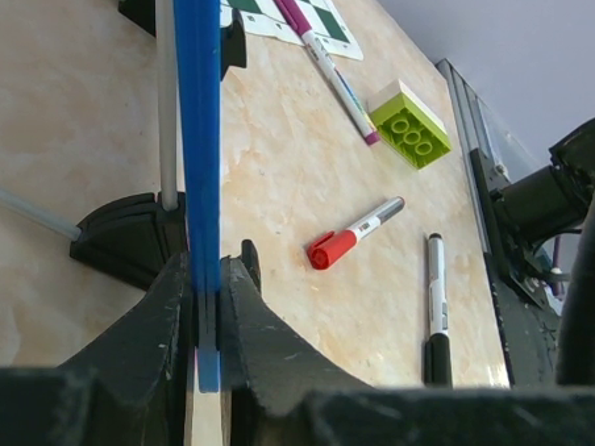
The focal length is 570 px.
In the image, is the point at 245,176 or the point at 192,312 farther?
the point at 245,176

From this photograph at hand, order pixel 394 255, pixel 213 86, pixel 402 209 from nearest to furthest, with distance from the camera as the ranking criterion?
pixel 213 86
pixel 394 255
pixel 402 209

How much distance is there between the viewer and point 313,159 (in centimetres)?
36.0

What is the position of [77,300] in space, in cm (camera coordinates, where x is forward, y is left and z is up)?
(17.7, 7.2, -2.5)

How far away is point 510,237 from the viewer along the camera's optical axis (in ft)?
1.851

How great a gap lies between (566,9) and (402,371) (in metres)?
0.637

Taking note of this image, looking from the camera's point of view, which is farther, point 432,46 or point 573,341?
point 432,46

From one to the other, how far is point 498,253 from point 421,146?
0.406 feet

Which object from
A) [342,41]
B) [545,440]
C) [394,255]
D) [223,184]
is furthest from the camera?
[342,41]

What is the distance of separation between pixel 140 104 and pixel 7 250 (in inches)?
4.24

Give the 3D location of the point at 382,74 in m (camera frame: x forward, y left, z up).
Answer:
(0.565, -0.080, 0.144)

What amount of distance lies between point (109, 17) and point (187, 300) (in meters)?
0.202

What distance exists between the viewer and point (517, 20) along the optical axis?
781 mm

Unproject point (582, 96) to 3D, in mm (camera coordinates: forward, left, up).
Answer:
(846, -387, 176)

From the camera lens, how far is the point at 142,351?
83 mm

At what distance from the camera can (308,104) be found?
395mm

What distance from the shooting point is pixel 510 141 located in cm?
86.7

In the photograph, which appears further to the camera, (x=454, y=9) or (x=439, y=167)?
(x=454, y=9)

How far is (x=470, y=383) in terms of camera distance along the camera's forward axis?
1.225ft

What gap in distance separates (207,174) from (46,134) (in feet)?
0.443

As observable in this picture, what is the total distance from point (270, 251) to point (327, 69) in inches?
8.50

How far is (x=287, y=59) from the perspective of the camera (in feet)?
1.333

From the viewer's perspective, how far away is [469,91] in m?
0.828
